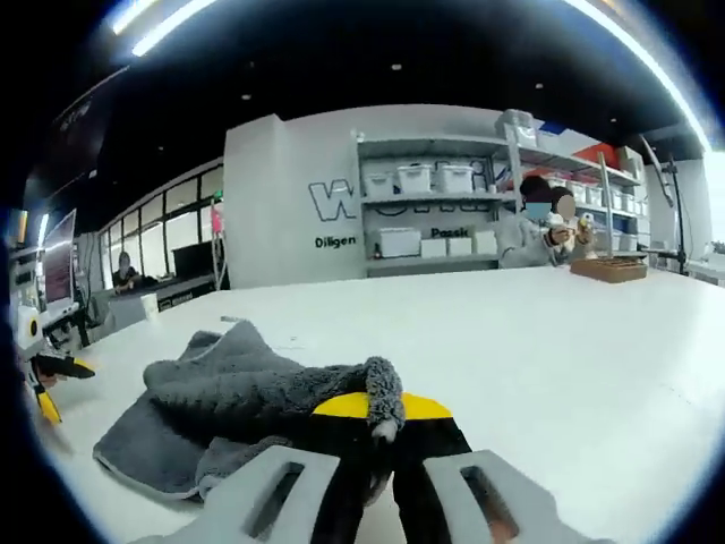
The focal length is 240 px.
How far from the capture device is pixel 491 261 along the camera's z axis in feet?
8.124

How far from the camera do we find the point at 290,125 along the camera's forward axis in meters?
2.342

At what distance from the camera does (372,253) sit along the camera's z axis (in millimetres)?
2455

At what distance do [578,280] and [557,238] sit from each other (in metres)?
0.350

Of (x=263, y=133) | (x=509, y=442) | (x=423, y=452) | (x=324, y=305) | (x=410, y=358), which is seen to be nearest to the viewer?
(x=423, y=452)

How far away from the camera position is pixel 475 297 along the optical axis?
22.55 inches

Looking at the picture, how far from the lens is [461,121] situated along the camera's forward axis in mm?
2314

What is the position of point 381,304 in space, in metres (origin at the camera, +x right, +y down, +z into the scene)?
(0.014, 0.053, 0.600)

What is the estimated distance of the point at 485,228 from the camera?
2.289 meters

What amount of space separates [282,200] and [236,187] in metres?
0.643

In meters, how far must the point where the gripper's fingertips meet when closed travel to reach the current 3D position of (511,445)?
0.124

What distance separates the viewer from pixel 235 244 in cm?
247.7

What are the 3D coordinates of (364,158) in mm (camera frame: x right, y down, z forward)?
(-120, -1330, 2316)

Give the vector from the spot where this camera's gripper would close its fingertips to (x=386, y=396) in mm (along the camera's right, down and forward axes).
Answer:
(-7, -10, -39)

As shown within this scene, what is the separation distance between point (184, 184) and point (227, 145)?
1.594m

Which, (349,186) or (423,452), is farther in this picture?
(349,186)

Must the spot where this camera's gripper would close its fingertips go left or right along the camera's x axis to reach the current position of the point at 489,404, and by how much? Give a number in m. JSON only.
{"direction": "right", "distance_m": 0.102}

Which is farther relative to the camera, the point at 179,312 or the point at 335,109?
the point at 335,109

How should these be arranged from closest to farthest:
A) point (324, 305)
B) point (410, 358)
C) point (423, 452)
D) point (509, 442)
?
point (423, 452), point (509, 442), point (410, 358), point (324, 305)

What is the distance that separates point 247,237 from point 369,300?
2.427 m

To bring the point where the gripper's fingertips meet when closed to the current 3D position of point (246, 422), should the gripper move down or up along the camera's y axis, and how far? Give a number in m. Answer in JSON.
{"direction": "down", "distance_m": 0.057}

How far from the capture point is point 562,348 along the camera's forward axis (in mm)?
260

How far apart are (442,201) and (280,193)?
1.841m

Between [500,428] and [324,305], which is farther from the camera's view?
[324,305]

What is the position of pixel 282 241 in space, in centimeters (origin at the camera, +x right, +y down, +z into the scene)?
(-106.2, -47.0, 258.4)

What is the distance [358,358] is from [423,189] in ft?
6.059

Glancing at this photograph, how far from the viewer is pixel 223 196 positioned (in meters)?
2.366
